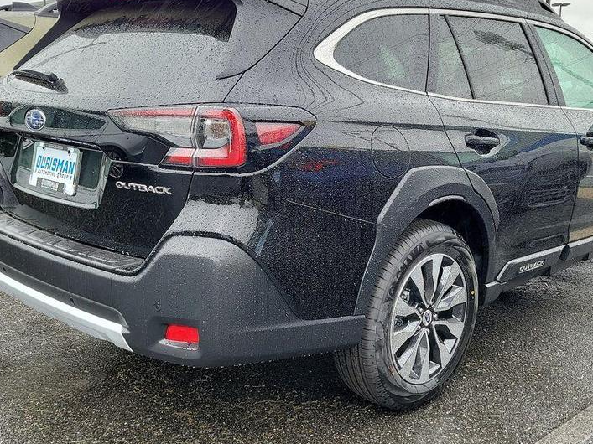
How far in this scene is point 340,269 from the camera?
2512 millimetres

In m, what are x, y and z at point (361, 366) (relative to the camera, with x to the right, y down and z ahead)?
(0.25, 0.55, 2.69)

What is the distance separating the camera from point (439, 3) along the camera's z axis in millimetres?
3124

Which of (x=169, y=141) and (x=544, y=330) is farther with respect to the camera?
(x=544, y=330)

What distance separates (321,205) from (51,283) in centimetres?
103

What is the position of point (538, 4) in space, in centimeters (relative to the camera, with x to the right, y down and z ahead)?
(134, -120, 386)

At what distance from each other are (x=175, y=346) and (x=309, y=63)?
3.56 feet

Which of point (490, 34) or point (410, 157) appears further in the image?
point (490, 34)

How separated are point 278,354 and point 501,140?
1.45 meters

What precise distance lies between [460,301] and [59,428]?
169 cm

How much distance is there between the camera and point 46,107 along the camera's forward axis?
2.70m

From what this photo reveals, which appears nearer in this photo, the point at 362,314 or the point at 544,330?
the point at 362,314

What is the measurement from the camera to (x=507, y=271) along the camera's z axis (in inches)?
132

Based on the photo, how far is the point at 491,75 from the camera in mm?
3287

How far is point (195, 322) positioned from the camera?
7.51ft

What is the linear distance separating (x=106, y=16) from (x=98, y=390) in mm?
1586

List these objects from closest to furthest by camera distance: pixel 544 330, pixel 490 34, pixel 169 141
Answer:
pixel 169 141 → pixel 490 34 → pixel 544 330

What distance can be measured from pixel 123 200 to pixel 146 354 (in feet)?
1.73

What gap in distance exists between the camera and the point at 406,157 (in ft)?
8.76

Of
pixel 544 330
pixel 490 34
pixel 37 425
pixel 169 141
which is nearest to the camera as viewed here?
pixel 169 141

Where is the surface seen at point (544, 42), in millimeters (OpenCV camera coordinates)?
(1318, -955, 3705)

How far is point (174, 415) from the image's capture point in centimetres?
287

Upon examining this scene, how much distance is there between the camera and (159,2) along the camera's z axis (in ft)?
8.97
